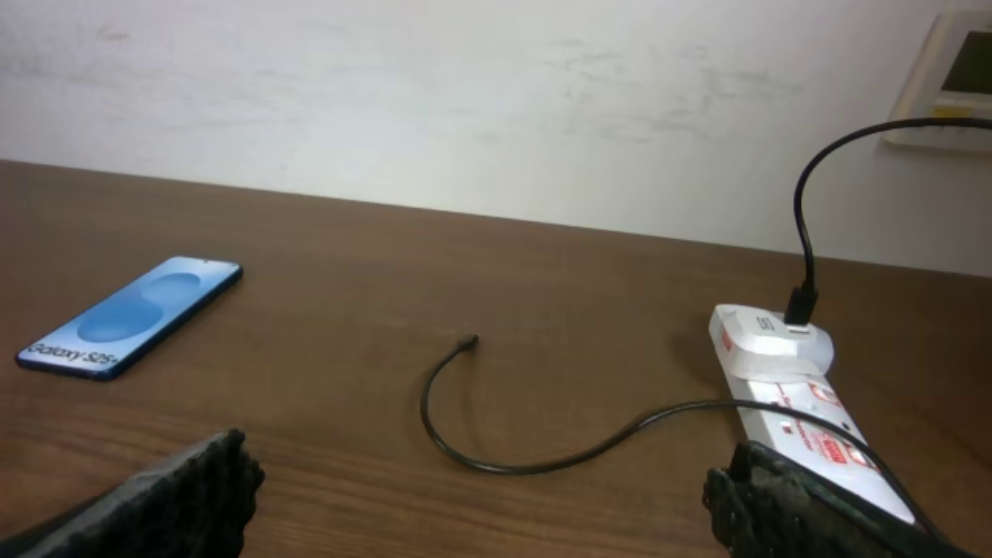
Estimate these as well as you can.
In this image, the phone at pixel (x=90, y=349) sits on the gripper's left.
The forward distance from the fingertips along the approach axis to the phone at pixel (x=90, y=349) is 8.8 in.
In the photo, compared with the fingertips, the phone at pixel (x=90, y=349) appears higher.
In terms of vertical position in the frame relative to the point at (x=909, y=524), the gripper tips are further up.
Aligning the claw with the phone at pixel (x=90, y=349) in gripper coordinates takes 11.2 in to the left and 4.7 in down.
